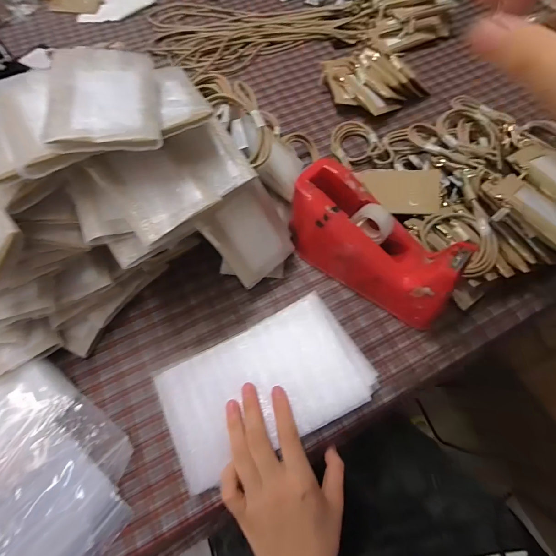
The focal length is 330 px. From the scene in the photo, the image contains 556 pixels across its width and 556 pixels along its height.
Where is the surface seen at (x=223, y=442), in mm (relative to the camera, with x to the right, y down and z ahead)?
(-51, 155, 310)

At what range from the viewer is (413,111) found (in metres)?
0.57

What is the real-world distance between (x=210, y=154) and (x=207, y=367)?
208 mm

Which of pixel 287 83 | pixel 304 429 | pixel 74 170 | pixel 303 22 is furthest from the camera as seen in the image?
pixel 303 22

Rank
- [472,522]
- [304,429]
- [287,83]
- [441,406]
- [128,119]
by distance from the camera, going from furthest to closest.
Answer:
[441,406]
[287,83]
[472,522]
[304,429]
[128,119]

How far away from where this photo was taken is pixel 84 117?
234mm

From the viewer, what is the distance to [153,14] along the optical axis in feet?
2.31

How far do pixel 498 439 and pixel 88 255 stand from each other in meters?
0.92

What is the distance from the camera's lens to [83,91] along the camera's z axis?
24.9 centimetres

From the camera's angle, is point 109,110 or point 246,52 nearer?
point 109,110

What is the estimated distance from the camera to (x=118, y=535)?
290 mm

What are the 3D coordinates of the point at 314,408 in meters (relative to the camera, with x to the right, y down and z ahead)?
(0.035, 0.125, 0.314)

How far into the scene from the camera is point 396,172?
0.46m

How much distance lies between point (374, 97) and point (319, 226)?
1.004 feet

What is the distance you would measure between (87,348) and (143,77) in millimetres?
278

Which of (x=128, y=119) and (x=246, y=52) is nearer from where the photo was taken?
(x=128, y=119)

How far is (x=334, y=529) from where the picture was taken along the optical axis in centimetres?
29.2

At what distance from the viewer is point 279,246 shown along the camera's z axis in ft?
1.26

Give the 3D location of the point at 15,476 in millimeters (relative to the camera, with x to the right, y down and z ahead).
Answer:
(-230, 175, 288)

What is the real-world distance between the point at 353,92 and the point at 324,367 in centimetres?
44.4

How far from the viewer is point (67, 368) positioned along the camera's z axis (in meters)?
0.35

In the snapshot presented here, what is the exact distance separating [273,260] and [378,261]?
0.12m

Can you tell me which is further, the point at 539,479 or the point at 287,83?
the point at 539,479
